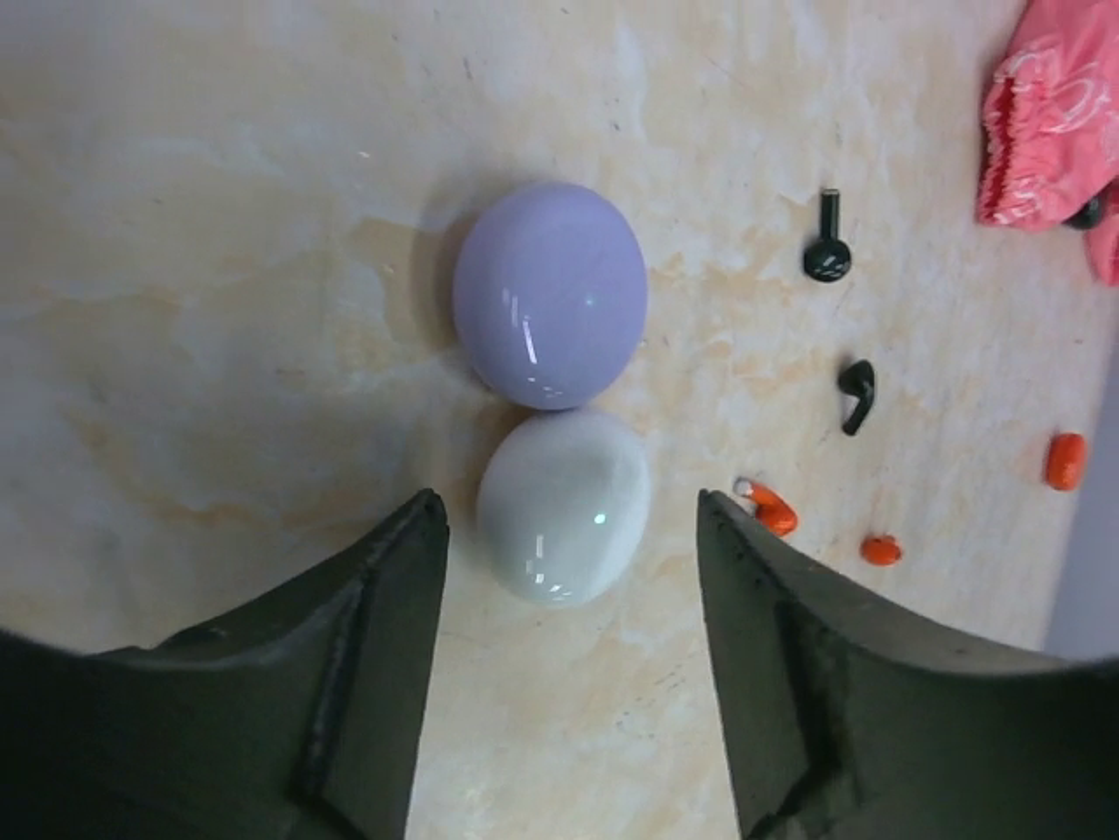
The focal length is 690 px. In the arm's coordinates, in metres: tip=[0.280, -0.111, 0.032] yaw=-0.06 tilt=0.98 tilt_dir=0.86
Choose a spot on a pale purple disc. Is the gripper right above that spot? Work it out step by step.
Pale purple disc: at (549, 272)
Spot straight below the gripper: (562, 506)
Gap right in the picture ≈ -0.005 m
Gap up in the picture ≈ 0.050 m
Picture right, in the arm's axes = (cos(yaw), sin(yaw)) = (cos(-0.06), sin(-0.06)) = (0.998, -0.060)
Picture up, in the arm's axes = (-sin(yaw), cos(yaw)) = (0.060, 0.998)
Move = gap right * picture right + gap up * picture up = -0.005 * (0.998, -0.060) + 0.050 * (0.060, 0.998) = (-0.002, 0.050) m
Target = tip + move = (0.280, -0.111) + (-0.002, 0.050) = (0.278, -0.061) m
Distance to move = sqrt((-0.002)^2 + 0.050^2) = 0.050 m
Lined up (within 0.02 m)? 0.050 >= 0.02, so no
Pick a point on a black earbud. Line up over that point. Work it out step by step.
Black earbud: at (829, 254)
Spot straight below the gripper: (562, 506)
Gap right in the picture ≈ 0.135 m
Gap up in the picture ≈ 0.062 m
Picture right, in the arm's axes = (cos(yaw), sin(yaw)) = (cos(-0.06), sin(-0.06)) = (0.998, -0.060)
Picture up, in the arm's axes = (-sin(yaw), cos(yaw)) = (0.060, 0.998)
Move = gap right * picture right + gap up * picture up = 0.135 * (0.998, -0.060) + 0.062 * (0.060, 0.998) = (0.138, 0.054) m
Target = tip + move = (0.280, -0.111) + (0.138, 0.054) = (0.418, -0.057) m
Distance to move = sqrt(0.138^2 + 0.054^2) = 0.148 m
Lined up before moving (within 0.02 m)? 0.148 >= 0.02, so no
